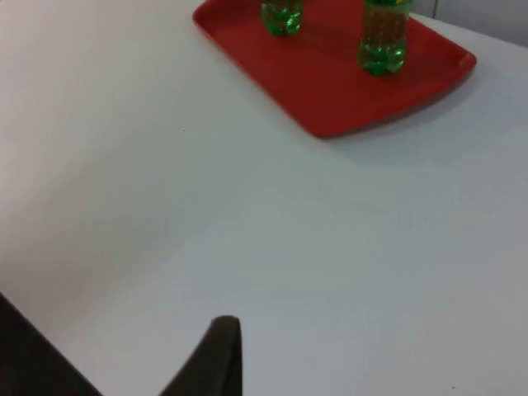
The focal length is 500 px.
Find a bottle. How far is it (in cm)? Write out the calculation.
Location: (384, 41)
Edges: (362, 34), (405, 39)
Span in pixels = sqrt((405 - 362)^2 + (39 - 34)^2) = 43 px
Actual span ≈ 5.3 cm
Depth = focal length * actual span / span in pixels = 500 * 5.3 / 43 = 61.6 cm
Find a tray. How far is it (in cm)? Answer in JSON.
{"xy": [307, 70], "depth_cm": 67.5}
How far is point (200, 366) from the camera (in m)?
0.090
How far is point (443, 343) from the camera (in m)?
0.415
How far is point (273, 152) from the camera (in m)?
0.580
